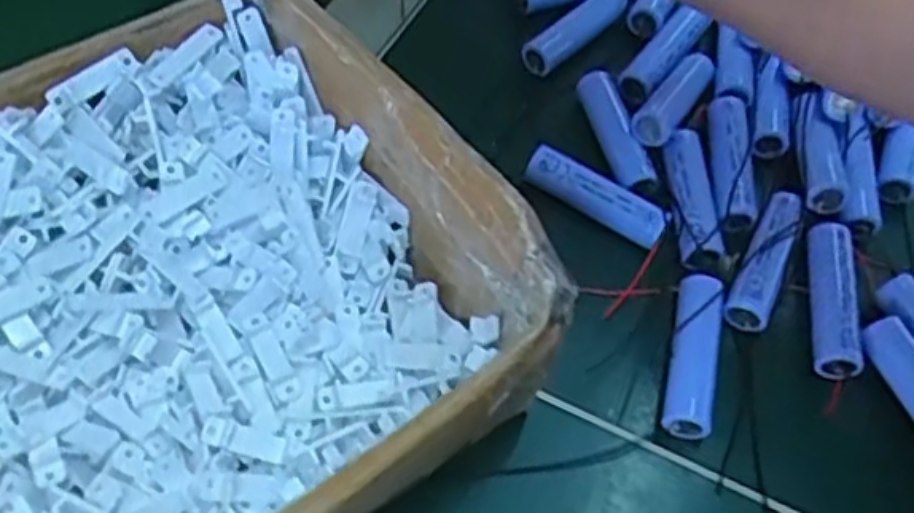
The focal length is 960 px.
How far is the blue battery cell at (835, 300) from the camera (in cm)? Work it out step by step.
Edges: (826, 222), (840, 379)
Actual size ≈ 6.4 cm
Size in the image = sqrt((840 - 826)^2 + (379 - 222)^2) = 158 px
Depth = focal length * actual size / size in the image = 960 * 6.4 / 158 = 38.9 cm
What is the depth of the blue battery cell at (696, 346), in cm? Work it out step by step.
Edges: (700, 274), (684, 439)
Actual size ≈ 6.5 cm
Size in the image = sqrt((700 - 684)^2 + (439 - 274)^2) = 166 px
Depth = focal length * actual size / size in the image = 960 * 6.5 / 166 = 37.6 cm
